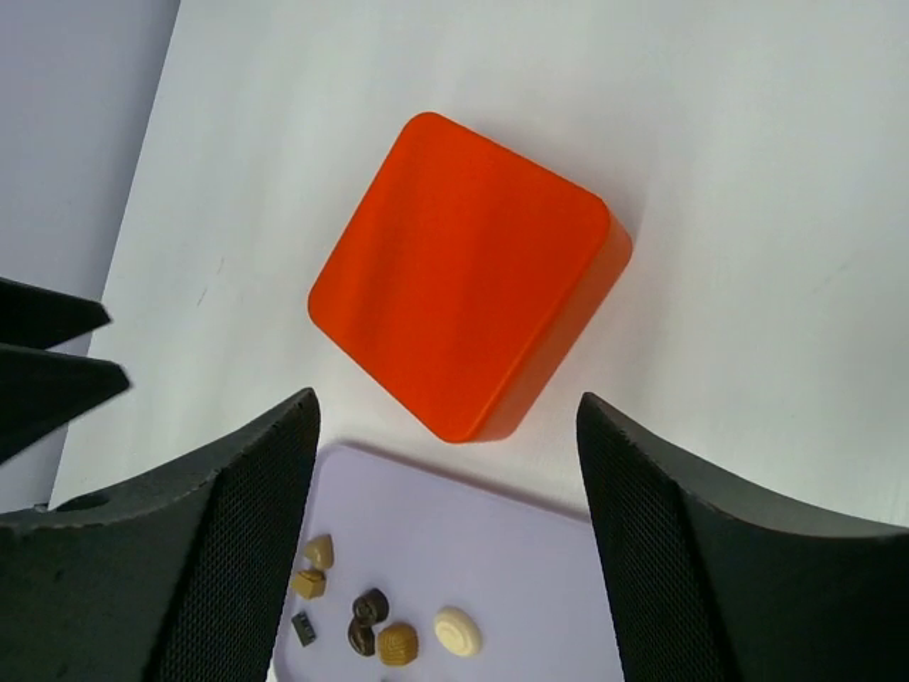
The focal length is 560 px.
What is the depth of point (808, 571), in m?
0.06
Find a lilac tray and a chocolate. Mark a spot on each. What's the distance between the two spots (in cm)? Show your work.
Lilac tray: at (428, 539), depth: about 42.9 cm
Chocolate: at (371, 607), depth: about 43.3 cm
Gap across the image: about 7.1 cm
Depth gap = 43.3 - 42.9 = 0.4 cm
Distance = sqrt(gap across the image^2 + depth gap^2) = sqrt(7.1^2 + 0.4^2) = 7.1 cm
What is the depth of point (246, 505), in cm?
10.1
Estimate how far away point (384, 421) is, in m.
0.46
